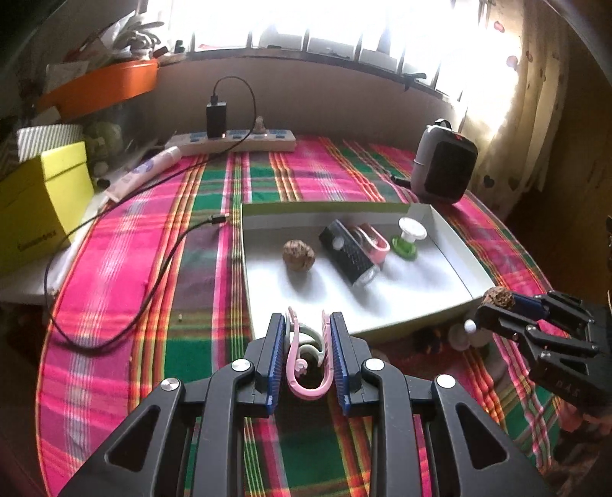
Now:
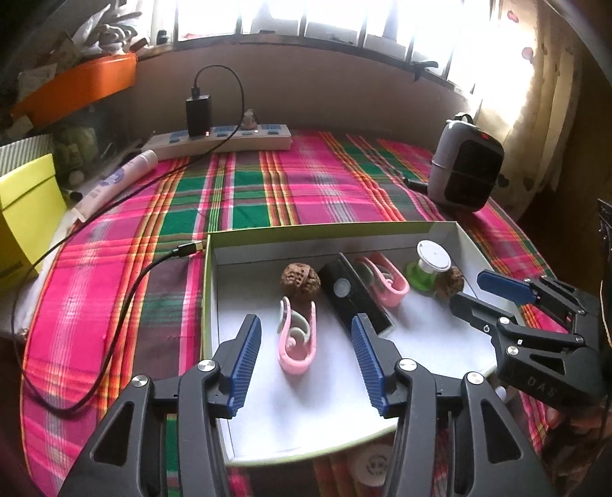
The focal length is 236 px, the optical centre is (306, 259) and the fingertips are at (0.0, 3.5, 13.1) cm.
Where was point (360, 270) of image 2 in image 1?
[352, 234]
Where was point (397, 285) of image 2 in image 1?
[381, 244]
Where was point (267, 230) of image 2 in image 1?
[284, 203]
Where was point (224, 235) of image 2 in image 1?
[252, 206]
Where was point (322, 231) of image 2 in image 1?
[324, 206]
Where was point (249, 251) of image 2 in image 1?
[269, 219]
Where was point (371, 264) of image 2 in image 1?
[361, 231]
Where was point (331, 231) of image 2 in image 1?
[331, 206]
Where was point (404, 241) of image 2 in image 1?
[389, 219]
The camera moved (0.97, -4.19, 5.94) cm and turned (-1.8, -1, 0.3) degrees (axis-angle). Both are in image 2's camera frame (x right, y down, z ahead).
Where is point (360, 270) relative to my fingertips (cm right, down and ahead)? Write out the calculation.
Same point in image 1: (352, 234)
Lens distortion: small
Corrected for the turn = (352, 234) rotated by (1.8, 1, -0.3) degrees = (356, 226)
Disparity in y = 226 - 270 = -44 px
Pixels from centre = 226 - 259 = -33 px
Depth = (focal length · move down - pixels from centre · move ahead) / disparity = (236 · (-4.19) - (-33) · 5.94) / (-44) = (-988.84 - (-196.02)) / (-44) = -792.82 / (-44) = 18.0 cm
Right of the camera = (x - centre x) · depth / focal length = (360 - 306) · 18.0 / 236 = 4.1 cm
Down from the camera = (y - centre y) · depth / focal length = (270 - 259) · 18.0 / 236 = 0.8 cm
Offset = (right, down, depth) - fingertips = (4.1, 0.8, 18.0) - (0.0, 3.5, 13.1) = (4.1, -2.7, 4.9) cm
Between the fingers? no
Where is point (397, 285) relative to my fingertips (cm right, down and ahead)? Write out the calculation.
Same point in image 1: (381, 244)
Lens distortion: small
Corrected for the turn = (381, 244) rotated by (1.8, 1, -0.3) degrees = (386, 236)
Disparity in y = 236 - 285 = -49 px
Pixels from centre = 236 - 259 = -23 px
Depth = (focal length · move down - pixels from centre · move ahead) / disparity = (236 · (-4.19) - (-23) · 5.94) / (-49) = (-988.84 - (-136.62)) / (-49) = -852.22 / (-49) = 17.4 cm
Right of the camera ≈ 7.2 cm
Down from the camera ≈ 2.0 cm
Offset = (right, down, depth) - fingertips = (7.2, 2.0, 17.4) - (0.0, 3.5, 13.1) = (7.2, -1.5, 4.3) cm
Between the fingers? no
